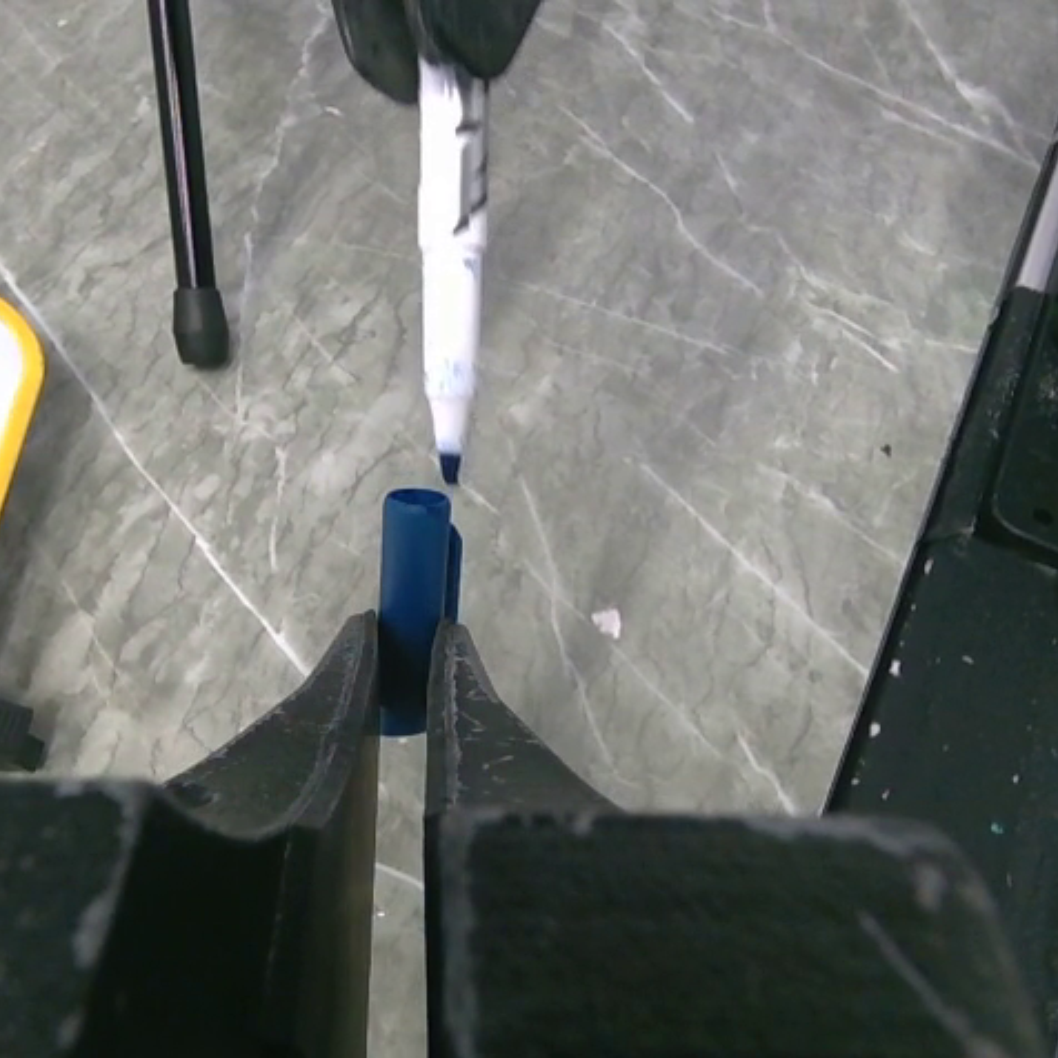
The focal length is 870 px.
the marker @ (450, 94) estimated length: 2 in.
